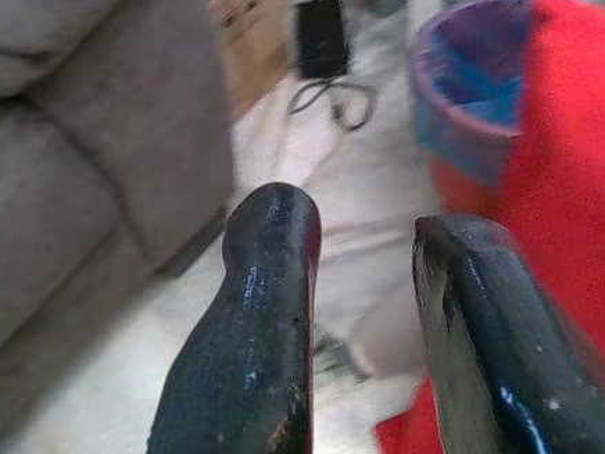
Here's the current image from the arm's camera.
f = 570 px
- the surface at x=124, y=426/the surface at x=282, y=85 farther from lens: The surface at x=282, y=85.
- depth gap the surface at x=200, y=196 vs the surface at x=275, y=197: 0.66 metres.
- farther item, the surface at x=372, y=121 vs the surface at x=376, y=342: The surface at x=372, y=121.
